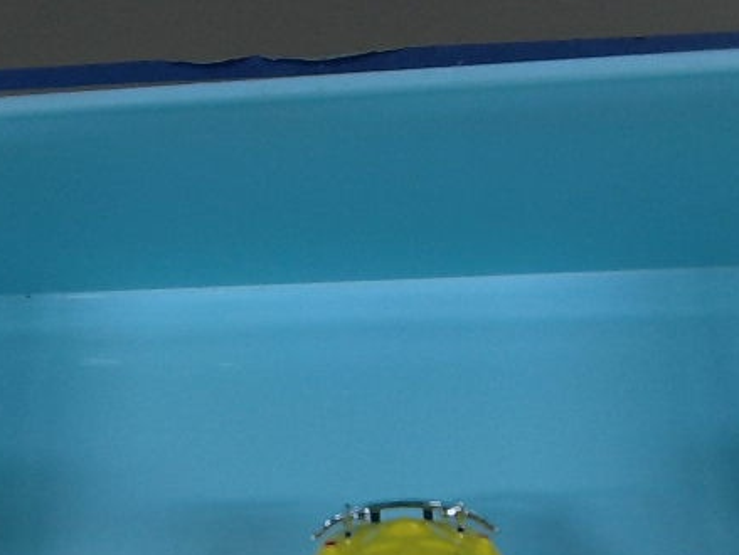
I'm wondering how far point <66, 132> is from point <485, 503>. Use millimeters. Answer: 161 mm.
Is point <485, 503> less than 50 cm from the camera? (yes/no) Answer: Yes.
